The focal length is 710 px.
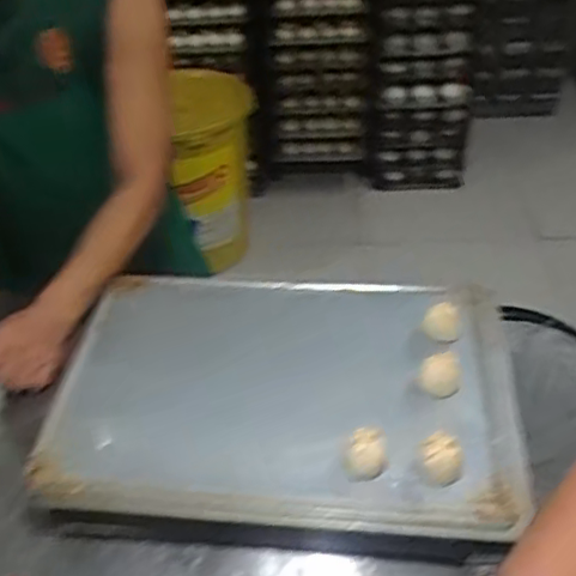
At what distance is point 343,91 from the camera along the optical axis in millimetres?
2256

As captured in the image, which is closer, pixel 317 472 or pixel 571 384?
pixel 317 472

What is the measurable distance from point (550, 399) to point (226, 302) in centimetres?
68.1

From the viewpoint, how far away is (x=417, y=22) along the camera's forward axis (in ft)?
6.937

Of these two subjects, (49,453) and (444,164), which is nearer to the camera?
(49,453)

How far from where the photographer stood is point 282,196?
7.815 feet

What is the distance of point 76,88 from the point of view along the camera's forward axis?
0.875 m

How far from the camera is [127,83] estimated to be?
3.048 feet

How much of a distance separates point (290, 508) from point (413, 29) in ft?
5.939

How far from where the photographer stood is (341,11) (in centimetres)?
207.5

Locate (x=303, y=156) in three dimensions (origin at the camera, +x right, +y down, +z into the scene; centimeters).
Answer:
(4.9, -42.8, 236.1)

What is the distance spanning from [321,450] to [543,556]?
27.2cm

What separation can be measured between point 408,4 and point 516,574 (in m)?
1.861

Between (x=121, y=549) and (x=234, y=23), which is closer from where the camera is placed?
(x=121, y=549)

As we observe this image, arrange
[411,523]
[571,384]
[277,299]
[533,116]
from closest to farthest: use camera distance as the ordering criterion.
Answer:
1. [411,523]
2. [277,299]
3. [571,384]
4. [533,116]

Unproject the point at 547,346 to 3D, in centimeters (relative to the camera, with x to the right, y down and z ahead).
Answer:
(42.7, 9.8, 117.9)

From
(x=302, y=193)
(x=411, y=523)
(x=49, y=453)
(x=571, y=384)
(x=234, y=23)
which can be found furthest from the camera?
(x=302, y=193)

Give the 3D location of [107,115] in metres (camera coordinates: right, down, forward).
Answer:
(-0.245, -0.232, 0.970)

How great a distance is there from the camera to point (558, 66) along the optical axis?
2.667m

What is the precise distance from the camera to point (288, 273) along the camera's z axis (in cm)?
248.6

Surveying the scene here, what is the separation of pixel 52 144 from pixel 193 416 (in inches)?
18.31

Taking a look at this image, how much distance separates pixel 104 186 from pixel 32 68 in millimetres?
241

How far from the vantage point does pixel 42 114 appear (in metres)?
0.900
